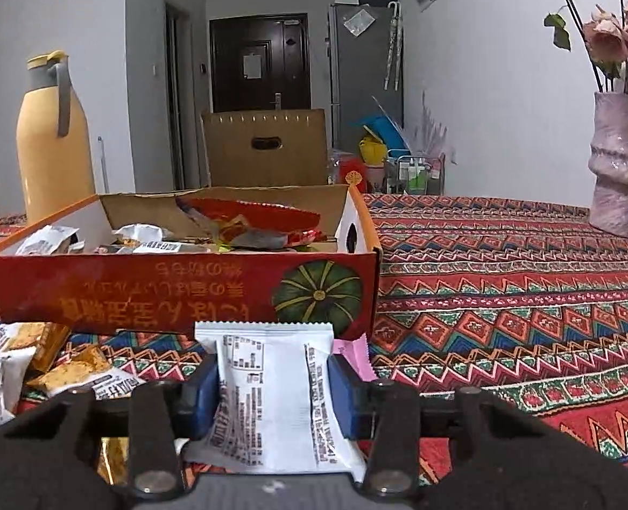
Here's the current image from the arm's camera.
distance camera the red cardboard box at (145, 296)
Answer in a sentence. That's 0.260 metres.
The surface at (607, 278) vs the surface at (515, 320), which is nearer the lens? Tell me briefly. the surface at (515, 320)
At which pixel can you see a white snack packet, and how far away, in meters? (274, 392), 0.121 metres
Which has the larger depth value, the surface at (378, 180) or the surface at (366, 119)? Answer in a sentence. My answer is the surface at (366, 119).
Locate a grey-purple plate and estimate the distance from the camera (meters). I'd need a view that shows the grey-purple plate, and this one doesn't.
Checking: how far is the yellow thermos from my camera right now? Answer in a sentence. The depth is 0.541 metres.
